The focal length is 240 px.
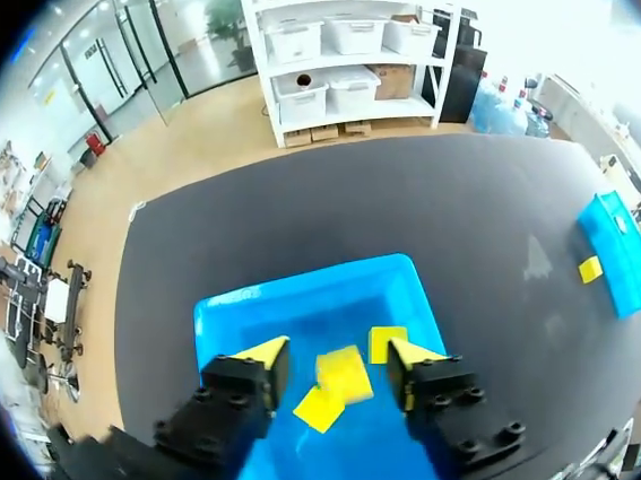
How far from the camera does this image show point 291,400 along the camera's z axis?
17.8cm

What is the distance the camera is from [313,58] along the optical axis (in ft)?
3.306

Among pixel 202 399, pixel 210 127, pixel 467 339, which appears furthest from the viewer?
pixel 210 127

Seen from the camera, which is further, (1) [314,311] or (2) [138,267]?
(2) [138,267]

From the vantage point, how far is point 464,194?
0.277m

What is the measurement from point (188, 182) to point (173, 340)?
1.528m

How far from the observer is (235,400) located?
6.5 centimetres

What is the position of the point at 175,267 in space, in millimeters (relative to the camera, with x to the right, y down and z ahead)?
(-187, 32, 265)

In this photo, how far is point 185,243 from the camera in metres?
0.282

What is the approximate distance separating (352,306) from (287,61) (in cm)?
130.8

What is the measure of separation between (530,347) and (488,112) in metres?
1.762

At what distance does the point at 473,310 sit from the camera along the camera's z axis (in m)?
0.203

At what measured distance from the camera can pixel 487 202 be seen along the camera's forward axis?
0.267 meters

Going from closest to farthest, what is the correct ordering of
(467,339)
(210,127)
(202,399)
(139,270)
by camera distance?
(202,399) < (467,339) < (139,270) < (210,127)

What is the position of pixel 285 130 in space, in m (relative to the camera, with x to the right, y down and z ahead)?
(-0.226, -0.683, 1.364)

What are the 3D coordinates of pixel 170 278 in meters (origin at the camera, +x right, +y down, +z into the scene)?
(-0.193, 0.046, 0.258)

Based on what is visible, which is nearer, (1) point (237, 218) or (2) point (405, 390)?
(2) point (405, 390)

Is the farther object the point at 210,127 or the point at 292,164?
the point at 210,127

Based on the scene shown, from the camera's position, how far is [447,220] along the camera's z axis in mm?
259

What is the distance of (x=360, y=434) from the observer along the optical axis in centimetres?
15.7

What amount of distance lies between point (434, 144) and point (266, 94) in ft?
3.796

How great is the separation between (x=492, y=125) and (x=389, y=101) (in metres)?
0.771

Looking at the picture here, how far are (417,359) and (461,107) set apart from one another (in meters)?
1.920
